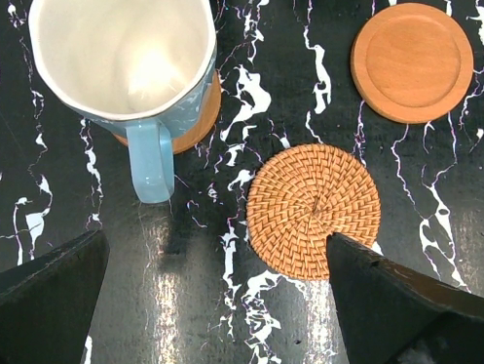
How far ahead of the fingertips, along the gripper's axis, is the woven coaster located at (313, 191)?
0.097 metres

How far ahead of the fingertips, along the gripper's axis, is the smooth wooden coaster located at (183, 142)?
0.124 metres

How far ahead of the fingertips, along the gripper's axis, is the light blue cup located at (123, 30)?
0.145 metres

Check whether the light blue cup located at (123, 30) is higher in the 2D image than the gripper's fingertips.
yes

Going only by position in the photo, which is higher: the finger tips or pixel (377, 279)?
the finger tips

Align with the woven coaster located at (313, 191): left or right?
right

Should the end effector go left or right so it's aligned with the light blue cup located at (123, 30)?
left

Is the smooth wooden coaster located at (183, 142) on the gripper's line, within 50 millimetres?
no

